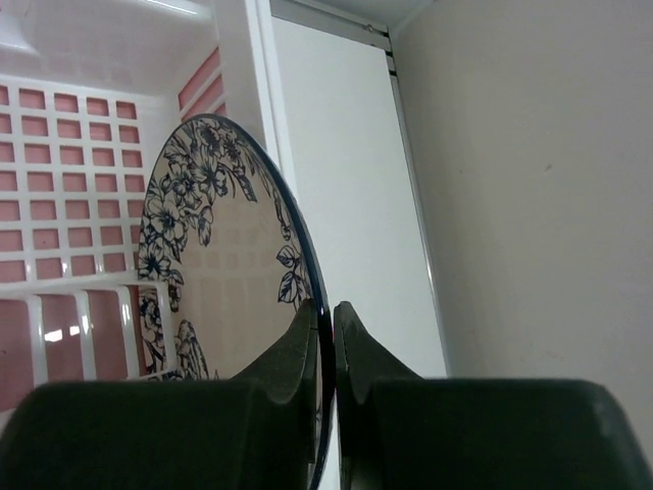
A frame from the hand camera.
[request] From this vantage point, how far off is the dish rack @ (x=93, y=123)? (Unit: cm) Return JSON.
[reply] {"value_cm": 30}
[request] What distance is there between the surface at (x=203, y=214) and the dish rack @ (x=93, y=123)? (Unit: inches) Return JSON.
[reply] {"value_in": 6}
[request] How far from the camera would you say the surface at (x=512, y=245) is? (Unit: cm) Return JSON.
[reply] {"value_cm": 49}
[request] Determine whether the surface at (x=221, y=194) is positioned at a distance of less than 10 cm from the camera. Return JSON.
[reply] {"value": false}
